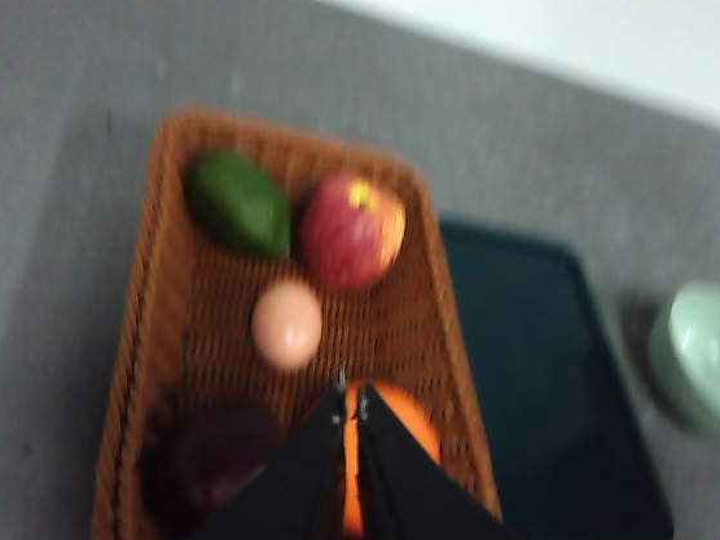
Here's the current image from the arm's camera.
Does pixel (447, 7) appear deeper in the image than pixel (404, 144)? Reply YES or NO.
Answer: YES.
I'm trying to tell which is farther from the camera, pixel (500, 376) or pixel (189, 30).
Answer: Pixel (189, 30).
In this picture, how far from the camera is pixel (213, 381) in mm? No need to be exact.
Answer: 353 millimeters.
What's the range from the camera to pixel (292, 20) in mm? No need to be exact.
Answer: 615 millimeters.
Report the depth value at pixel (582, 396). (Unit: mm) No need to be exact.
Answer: 471 millimeters.
